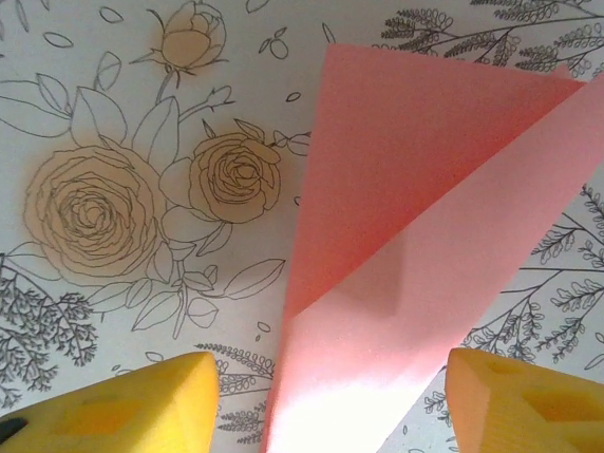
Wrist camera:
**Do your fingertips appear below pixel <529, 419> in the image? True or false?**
False

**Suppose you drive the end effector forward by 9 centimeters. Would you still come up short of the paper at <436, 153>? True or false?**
False

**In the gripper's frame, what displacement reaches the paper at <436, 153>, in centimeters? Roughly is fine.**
3 centimeters right; 4 centimeters up; 4 centimeters forward

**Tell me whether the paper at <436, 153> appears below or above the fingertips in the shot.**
Above

